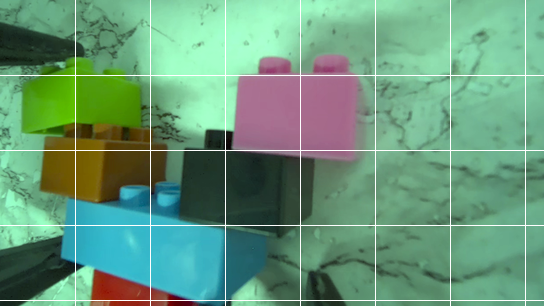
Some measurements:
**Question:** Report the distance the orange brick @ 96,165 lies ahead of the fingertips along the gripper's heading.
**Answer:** About 2.1cm.

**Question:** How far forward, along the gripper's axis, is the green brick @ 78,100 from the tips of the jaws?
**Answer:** About 3.6cm.

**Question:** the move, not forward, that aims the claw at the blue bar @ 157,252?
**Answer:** Left by 3.1cm, then up by 1.9cm.

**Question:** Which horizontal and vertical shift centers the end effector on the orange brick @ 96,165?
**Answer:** Left by 5.6cm, then up by 3.2cm.

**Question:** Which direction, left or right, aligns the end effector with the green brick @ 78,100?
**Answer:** Left.

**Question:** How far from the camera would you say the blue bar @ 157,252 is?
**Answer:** About 8.5cm.

